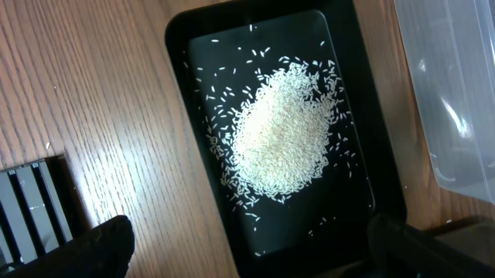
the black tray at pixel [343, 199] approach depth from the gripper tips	16.0 cm
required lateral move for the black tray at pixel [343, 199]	Right
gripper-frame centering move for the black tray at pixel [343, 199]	Right: 10.9 cm, down: 11.9 cm
